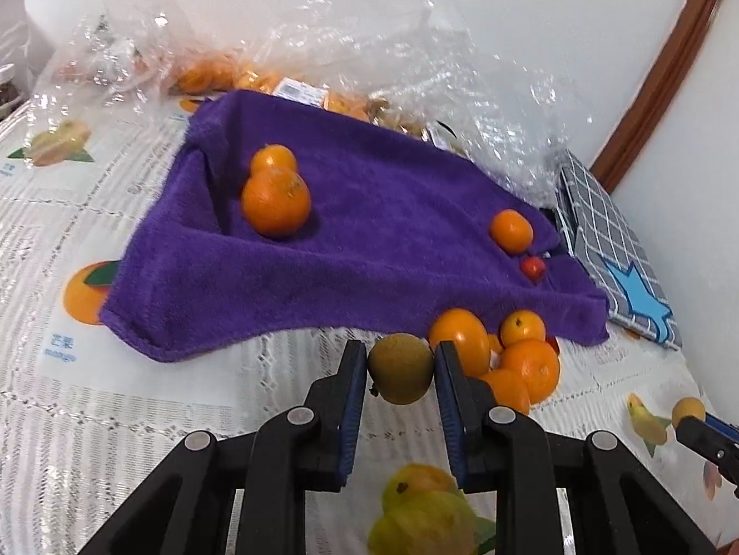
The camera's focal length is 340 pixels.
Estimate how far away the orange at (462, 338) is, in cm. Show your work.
Actual size ≈ 3.7 cm
Opposite edges: (436, 319), (490, 360)
Size in pixels = √((490 - 436)² + (360 - 319)²) = 68 px
Distance from the camera = focal length · actual size / size in pixels = 340 · 3.7 / 68 = 18.5 cm
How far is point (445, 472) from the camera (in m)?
0.137
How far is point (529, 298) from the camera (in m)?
0.216
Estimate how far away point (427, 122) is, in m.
0.389
